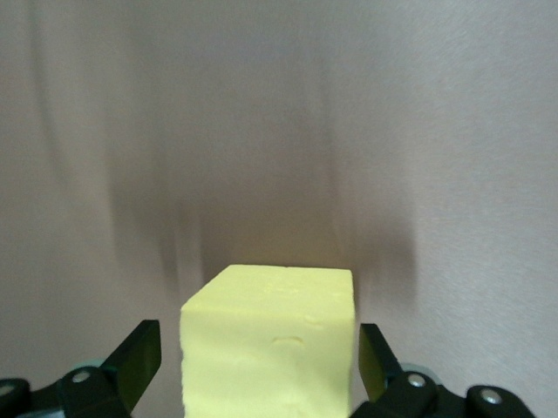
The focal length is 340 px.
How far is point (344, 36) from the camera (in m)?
0.152
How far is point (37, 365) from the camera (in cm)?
23.0
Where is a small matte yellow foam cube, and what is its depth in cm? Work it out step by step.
Location: (266, 330)
Endpoints: (180, 341), (352, 341)
Apparent size = 352 - 180 = 172 px
Physical size ~ 6.1 cm
Depth = focal length * physical size / apparent size = 340 * 6.1 / 172 = 12.1 cm
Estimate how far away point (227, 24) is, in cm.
16.6
